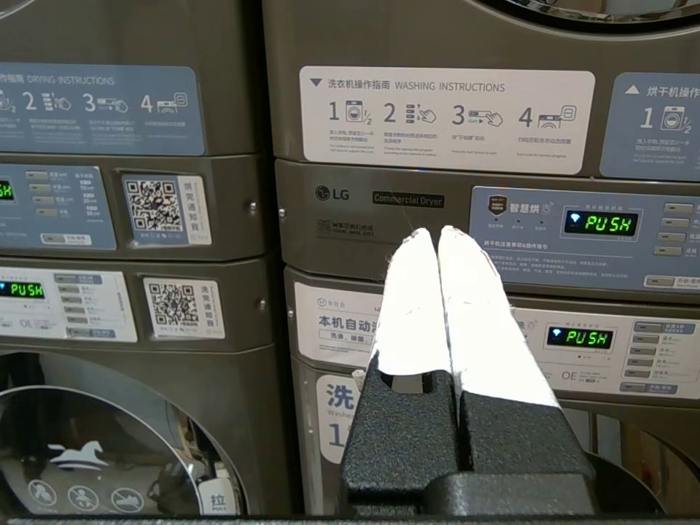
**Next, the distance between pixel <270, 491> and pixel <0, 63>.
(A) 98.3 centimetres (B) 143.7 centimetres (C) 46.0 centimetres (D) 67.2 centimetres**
D

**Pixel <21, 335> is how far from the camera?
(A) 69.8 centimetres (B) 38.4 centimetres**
A

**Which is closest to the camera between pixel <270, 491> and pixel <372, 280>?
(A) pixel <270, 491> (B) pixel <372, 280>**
B

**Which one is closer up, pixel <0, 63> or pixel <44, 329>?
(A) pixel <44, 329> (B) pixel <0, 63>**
B

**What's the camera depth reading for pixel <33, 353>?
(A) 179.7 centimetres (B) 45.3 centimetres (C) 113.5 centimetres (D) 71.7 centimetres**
D

